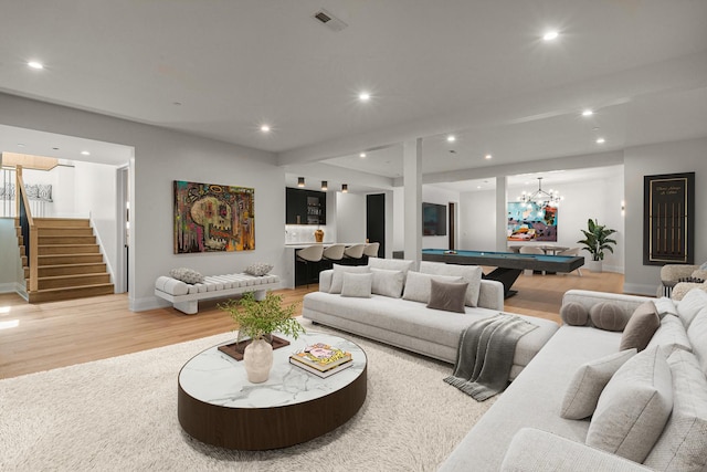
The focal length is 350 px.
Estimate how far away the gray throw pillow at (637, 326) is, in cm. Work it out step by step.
Edge pixels: (653, 301), (622, 350)
Actual size ≈ 35.2 cm
Size in the image = √((653 − 622)² + (350 − 301)²) = 58 px
Depth = focal length × actual size ÷ size in the image = 350 × 35.2 ÷ 58 = 212.4 cm
